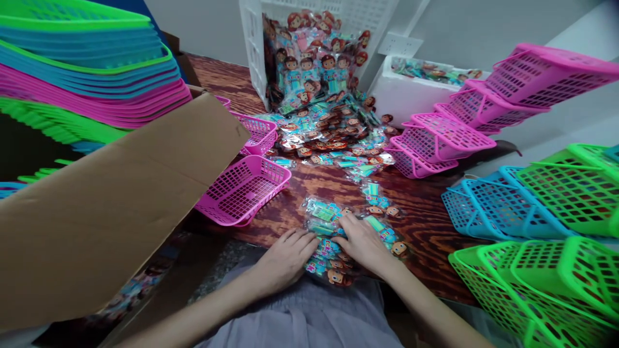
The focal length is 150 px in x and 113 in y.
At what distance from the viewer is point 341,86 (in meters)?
0.55

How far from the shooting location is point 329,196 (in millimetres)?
451

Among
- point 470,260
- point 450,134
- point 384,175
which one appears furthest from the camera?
point 384,175

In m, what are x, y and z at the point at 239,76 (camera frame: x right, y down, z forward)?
(-0.376, -0.742, 0.863)

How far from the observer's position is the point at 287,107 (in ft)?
1.88

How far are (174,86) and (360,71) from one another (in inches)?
27.24

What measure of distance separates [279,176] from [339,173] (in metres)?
0.21

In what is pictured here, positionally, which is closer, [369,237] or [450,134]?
[369,237]

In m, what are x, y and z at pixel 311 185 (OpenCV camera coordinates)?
(0.022, 0.050, 0.466)

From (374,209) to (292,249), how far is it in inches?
10.69

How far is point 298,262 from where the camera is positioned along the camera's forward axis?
0.27 m

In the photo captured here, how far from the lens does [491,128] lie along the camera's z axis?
0.45m

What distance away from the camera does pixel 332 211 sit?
410 millimetres

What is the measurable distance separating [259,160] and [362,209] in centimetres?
34.8

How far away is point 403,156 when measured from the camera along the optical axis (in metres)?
0.51

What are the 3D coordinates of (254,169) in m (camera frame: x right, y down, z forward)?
(-0.145, -0.016, 0.433)

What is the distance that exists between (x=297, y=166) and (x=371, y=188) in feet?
0.84

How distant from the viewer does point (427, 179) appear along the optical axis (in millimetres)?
556

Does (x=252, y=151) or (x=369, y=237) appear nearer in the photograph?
(x=369, y=237)

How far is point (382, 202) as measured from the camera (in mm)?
452

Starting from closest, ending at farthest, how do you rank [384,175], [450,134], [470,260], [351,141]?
[470,260] < [450,134] < [384,175] < [351,141]

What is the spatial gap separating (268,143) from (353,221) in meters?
0.38

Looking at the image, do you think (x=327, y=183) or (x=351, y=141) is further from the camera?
(x=351, y=141)
